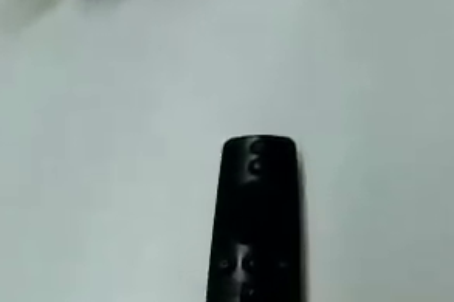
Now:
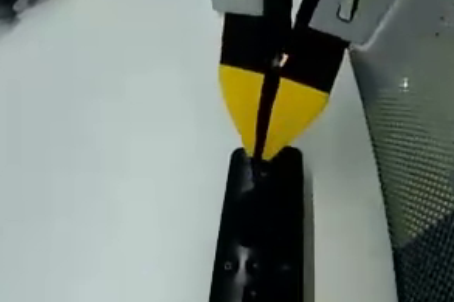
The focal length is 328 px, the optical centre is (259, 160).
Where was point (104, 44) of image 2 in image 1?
[323, 27]
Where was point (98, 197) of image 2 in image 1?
[443, 230]
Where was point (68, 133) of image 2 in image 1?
[361, 145]
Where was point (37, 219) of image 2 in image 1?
[378, 262]
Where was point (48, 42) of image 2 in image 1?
[225, 9]
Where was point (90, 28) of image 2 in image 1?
[282, 3]
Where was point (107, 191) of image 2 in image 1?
[450, 222]
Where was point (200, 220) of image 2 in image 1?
out of view
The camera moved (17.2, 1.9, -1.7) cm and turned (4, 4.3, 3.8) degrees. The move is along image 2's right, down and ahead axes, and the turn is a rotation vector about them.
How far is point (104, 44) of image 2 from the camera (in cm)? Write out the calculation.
Same point in image 1: (323, 27)
Lens distortion: too large to triangulate
Depth by eye: about 27.1 cm
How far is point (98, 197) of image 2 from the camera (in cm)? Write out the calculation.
Same point in image 1: (443, 230)
Lens distortion: too large to triangulate
Depth by eye: about 16.4 cm
